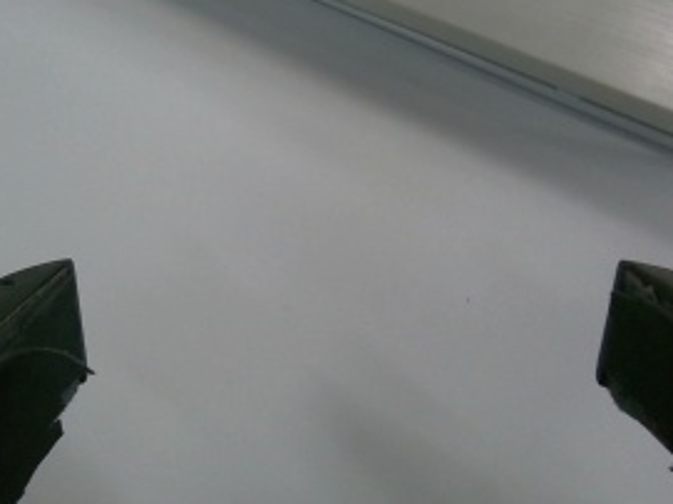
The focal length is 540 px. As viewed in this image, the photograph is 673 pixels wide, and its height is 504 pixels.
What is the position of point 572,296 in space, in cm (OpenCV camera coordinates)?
(7.6, 1.5, 18.2)

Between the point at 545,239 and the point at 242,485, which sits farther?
the point at 545,239

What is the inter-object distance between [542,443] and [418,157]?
0.108 meters

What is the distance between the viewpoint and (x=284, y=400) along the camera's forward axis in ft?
0.530

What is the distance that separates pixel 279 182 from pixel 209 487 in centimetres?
10.9

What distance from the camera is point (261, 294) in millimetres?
179

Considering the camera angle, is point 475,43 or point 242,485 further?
point 475,43

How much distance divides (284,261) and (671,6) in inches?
7.85

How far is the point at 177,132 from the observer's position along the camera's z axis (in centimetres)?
21.6

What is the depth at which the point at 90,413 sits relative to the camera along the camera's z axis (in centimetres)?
15.7

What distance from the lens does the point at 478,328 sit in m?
0.176

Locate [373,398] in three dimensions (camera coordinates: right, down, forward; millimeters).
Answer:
(11, 44, 163)

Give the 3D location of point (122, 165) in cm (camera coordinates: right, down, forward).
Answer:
(-8.5, -3.4, 20.7)

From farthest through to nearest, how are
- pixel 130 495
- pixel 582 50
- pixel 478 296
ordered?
pixel 582 50 > pixel 478 296 > pixel 130 495

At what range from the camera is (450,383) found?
6.54 inches

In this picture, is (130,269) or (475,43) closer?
(130,269)

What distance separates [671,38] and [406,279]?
0.503ft

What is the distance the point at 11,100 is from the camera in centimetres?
22.6

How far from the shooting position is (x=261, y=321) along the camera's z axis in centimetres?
17.5

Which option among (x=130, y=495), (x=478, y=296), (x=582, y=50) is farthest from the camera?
(x=582, y=50)

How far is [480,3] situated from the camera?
0.238 m

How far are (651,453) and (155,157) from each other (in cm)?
19.3

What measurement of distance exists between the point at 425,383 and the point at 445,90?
127mm
